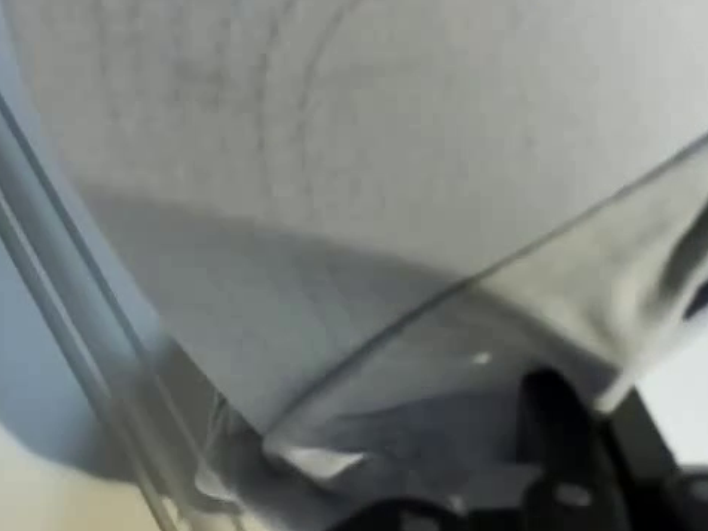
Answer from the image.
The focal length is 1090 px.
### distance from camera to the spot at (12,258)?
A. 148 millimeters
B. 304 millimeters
B

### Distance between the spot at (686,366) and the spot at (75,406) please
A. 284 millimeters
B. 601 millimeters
A

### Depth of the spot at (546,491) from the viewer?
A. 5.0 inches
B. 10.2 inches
A

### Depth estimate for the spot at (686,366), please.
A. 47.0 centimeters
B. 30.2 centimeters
A

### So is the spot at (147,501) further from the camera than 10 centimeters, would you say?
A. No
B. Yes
B

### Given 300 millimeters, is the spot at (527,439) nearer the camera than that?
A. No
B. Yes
B

